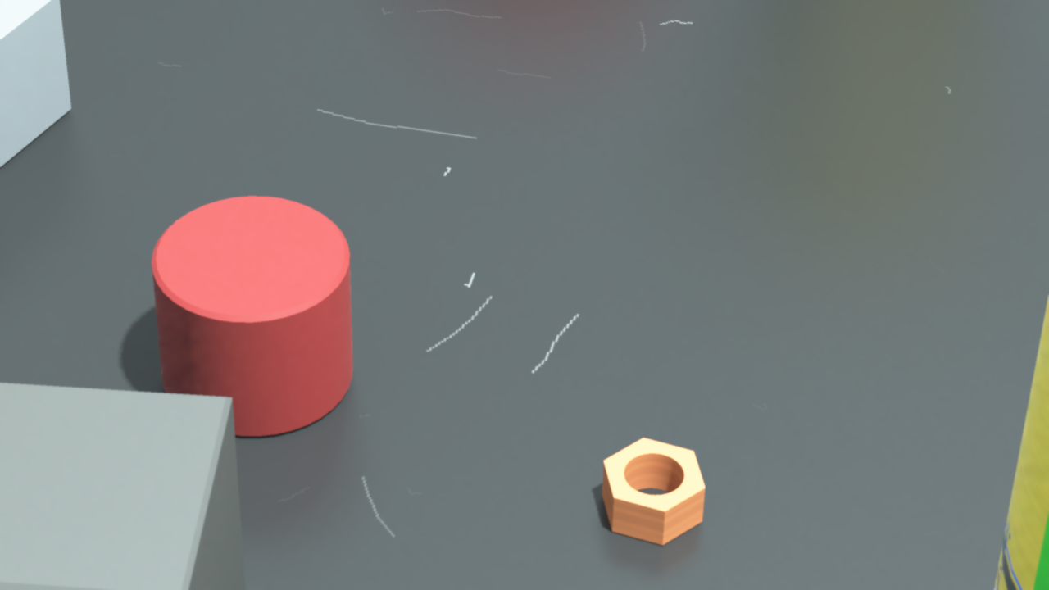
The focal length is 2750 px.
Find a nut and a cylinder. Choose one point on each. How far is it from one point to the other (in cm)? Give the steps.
Nut: at (658, 474), depth ≈ 48.5 cm
Cylinder: at (256, 310), depth ≈ 47.8 cm
Difference in the image plane ≈ 7.6 cm
Depth difference = 48.5 - 47.8 = 0.7 cm
Total distance = sqrt(difference in the image plane^2 + depth difference^2) = sqrt(7.6^2 + 0.7^2) = 7.6 cm
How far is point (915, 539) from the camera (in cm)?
47.9
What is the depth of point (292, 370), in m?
0.49
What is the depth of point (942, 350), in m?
0.52
